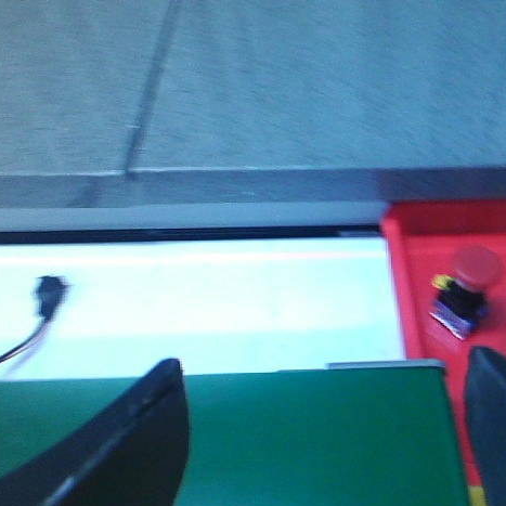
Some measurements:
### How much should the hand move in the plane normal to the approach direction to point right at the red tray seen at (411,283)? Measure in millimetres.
73 mm right; 119 mm down

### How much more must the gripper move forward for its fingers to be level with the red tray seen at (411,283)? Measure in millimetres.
approximately 322 mm

